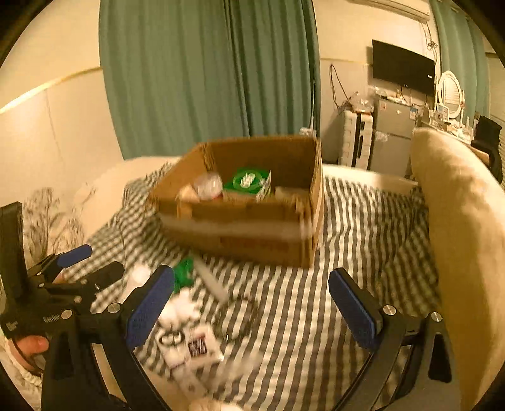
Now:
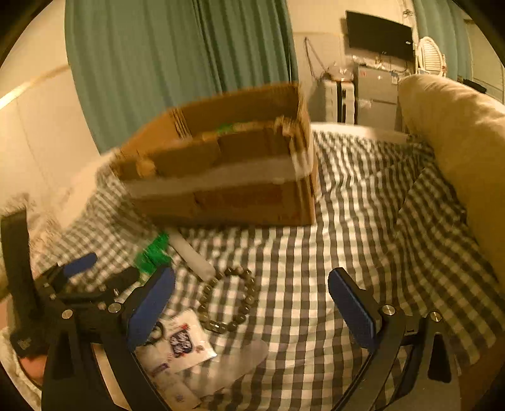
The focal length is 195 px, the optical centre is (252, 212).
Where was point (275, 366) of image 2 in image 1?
[266, 370]
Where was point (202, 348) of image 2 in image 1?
[214, 353]
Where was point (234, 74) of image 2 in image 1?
[258, 93]
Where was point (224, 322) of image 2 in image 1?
[232, 335]
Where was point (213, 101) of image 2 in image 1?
[240, 142]
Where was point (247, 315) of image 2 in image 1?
[250, 332]
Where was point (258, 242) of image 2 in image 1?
[265, 277]
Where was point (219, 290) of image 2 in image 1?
[231, 310]
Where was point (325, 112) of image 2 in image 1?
[343, 141]
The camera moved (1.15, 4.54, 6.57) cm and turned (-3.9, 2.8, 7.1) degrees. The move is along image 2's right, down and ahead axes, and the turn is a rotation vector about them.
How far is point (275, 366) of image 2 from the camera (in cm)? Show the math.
In image 1: (266, 370)
Lens distortion: too large to triangulate
Depth by eye ≈ 14.2 cm
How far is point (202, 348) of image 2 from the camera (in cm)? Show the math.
In image 1: (214, 353)
Lens distortion: too large to triangulate
Depth by eye ≈ 16.1 cm
